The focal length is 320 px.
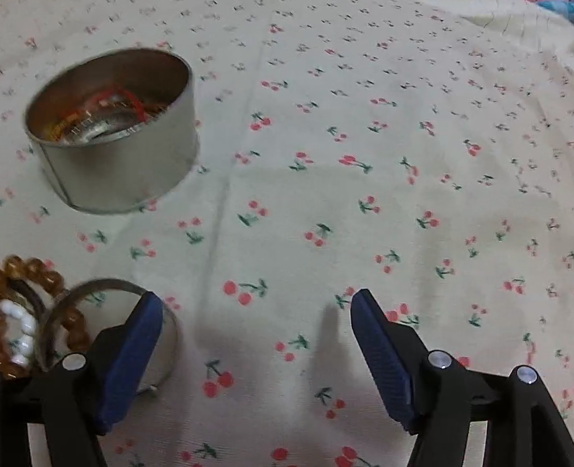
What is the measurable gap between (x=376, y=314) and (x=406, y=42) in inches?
12.52

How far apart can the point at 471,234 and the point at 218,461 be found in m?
0.169

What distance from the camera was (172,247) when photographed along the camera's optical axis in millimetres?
143

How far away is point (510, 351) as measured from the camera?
4.96 inches

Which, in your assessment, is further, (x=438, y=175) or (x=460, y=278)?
(x=438, y=175)

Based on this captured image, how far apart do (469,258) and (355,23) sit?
28.7 centimetres

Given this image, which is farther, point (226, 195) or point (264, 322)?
point (226, 195)

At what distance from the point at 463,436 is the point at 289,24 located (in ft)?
1.133

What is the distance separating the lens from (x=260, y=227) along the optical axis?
153mm

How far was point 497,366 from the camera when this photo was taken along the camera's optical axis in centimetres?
12.1

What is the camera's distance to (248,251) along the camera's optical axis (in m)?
0.147

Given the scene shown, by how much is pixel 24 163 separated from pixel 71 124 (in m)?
0.042

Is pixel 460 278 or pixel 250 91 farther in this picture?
pixel 250 91

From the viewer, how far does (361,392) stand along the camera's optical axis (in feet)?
0.402

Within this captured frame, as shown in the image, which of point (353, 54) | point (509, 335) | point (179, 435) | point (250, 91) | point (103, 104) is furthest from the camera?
point (353, 54)

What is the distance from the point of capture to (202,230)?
14.9cm

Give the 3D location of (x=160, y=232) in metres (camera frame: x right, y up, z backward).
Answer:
(-0.060, 0.000, -0.147)

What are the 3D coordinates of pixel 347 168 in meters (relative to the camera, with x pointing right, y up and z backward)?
(0.034, 0.035, -0.174)

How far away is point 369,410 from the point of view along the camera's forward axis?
0.116 m

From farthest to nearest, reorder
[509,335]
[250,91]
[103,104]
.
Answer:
[250,91]
[103,104]
[509,335]

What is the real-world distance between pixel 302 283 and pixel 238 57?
0.634 ft

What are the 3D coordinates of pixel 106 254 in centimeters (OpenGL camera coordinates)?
(-8.7, -1.1, -14.0)

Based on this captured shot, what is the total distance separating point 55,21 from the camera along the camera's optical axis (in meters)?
0.245
